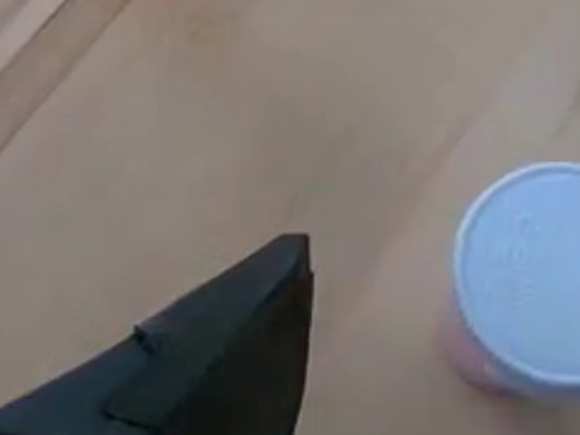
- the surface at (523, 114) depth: 16 centimetres
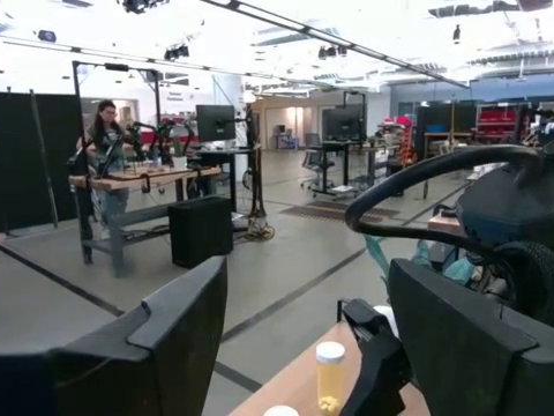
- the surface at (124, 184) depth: 316 centimetres
